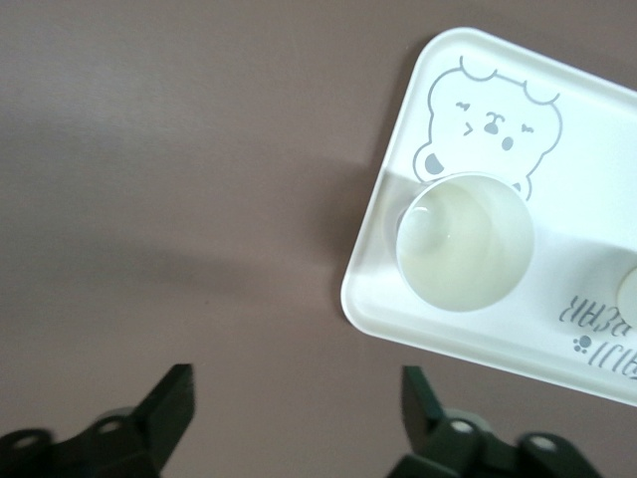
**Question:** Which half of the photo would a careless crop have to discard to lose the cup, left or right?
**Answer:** right

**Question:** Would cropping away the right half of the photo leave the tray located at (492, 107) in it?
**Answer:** no

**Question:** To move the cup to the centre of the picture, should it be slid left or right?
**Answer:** left

